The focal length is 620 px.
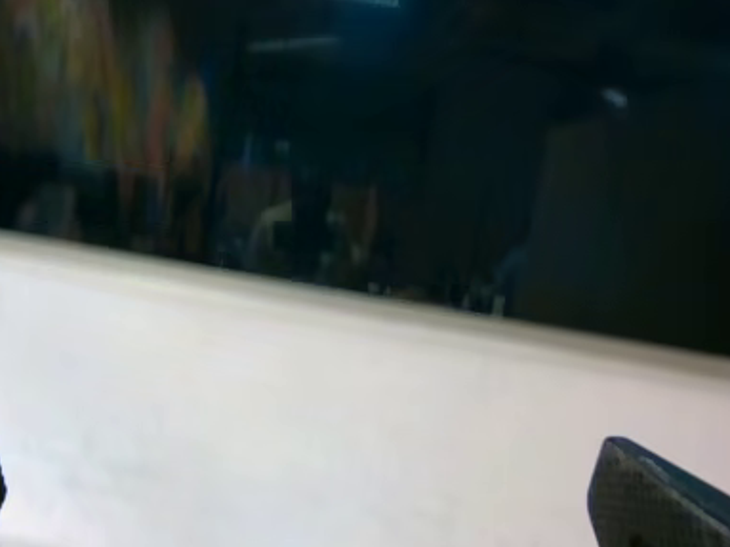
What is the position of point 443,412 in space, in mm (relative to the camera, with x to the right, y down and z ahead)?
(84, 155, 712)

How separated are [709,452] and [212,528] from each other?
22.18 inches

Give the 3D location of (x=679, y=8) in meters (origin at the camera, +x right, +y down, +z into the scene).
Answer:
(0.351, -0.300, 0.735)

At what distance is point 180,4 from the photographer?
68.4 centimetres

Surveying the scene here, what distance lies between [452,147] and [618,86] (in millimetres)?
200

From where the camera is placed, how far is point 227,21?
0.69 meters

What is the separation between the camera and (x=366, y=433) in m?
0.71

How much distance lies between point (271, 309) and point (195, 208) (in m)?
0.15

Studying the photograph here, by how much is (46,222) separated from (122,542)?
38.6 centimetres

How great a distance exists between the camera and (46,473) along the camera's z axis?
672 mm

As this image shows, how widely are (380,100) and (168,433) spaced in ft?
1.48

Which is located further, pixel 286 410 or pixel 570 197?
pixel 570 197

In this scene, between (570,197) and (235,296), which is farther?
(570,197)

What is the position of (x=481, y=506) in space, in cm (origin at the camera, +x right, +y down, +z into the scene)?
(12.9, 26.3, 73.0)

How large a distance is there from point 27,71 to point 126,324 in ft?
1.06

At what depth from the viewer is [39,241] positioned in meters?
0.67

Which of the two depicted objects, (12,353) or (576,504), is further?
(576,504)

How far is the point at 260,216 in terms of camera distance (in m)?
0.72

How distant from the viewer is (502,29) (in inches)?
28.37

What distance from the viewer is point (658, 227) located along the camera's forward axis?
0.76m

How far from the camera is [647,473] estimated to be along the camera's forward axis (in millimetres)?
92
